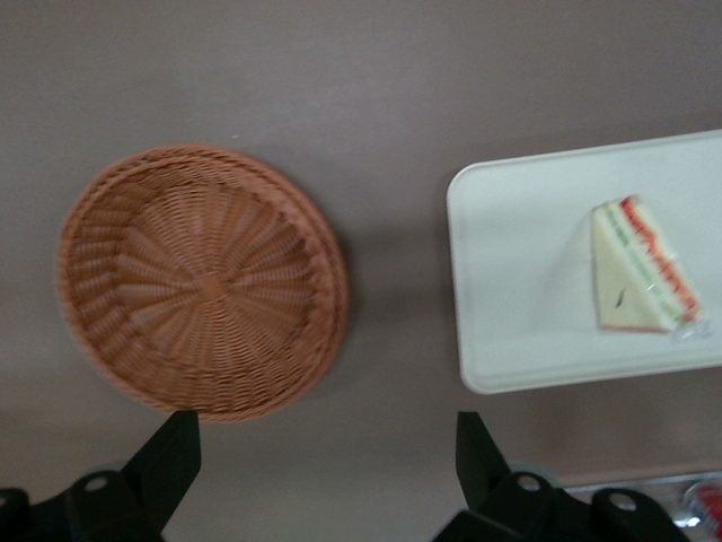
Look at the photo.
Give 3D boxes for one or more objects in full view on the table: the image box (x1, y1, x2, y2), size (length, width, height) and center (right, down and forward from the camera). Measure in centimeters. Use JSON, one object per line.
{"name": "brown wicker basket", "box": [59, 146, 349, 421], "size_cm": [28.0, 28.0, 5.9], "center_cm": [-15.9, 1.9, 46.3]}

